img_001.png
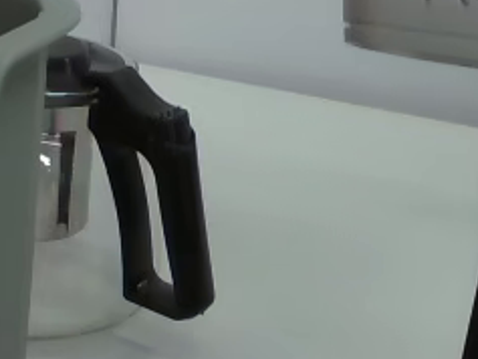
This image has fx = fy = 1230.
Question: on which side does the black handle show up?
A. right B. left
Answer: B

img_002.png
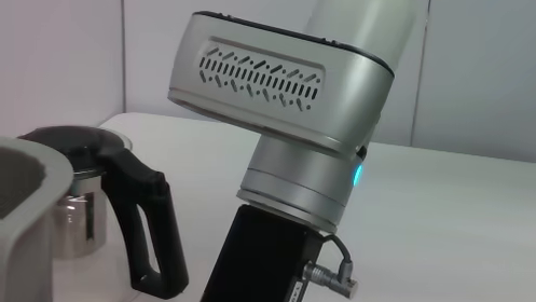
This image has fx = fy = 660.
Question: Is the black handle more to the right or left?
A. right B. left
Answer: B

